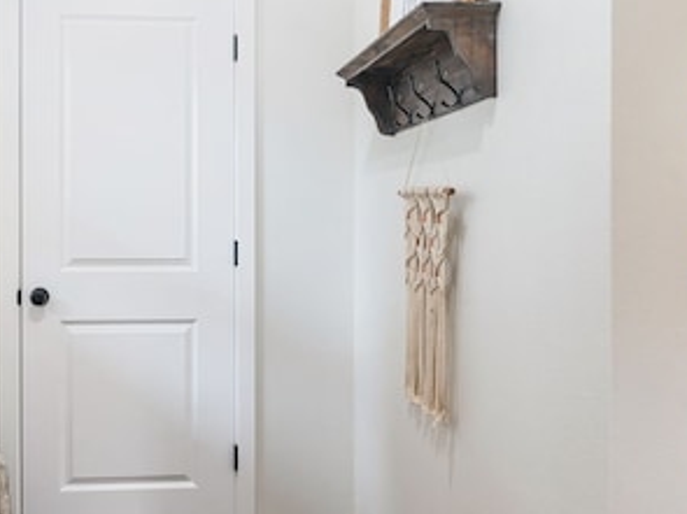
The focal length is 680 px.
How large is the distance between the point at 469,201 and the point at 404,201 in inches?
15.6

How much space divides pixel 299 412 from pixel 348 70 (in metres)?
1.28

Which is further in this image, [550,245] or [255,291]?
[255,291]

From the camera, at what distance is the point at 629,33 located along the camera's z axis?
4.21 feet

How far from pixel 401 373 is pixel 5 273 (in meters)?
1.41

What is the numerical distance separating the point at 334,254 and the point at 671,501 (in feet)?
4.95

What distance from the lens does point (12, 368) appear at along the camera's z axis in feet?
7.54

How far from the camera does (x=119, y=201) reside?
7.85 ft

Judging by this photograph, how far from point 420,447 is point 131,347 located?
3.47 ft

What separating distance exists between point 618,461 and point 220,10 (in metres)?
1.94

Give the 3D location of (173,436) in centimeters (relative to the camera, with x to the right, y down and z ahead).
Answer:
(-64, 67, 249)

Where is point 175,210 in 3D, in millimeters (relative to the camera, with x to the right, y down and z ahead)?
(-626, -173, 2458)

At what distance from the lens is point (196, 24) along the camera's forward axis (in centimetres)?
245

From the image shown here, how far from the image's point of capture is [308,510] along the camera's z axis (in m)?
2.67

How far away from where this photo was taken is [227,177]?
2505 mm

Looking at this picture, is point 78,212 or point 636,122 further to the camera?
point 78,212

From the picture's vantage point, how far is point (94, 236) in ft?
7.78

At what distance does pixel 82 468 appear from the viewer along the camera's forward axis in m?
2.40

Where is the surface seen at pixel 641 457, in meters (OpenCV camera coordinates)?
(0.49, 0.34, 1.33)

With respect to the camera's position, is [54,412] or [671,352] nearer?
[671,352]

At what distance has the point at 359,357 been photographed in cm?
264
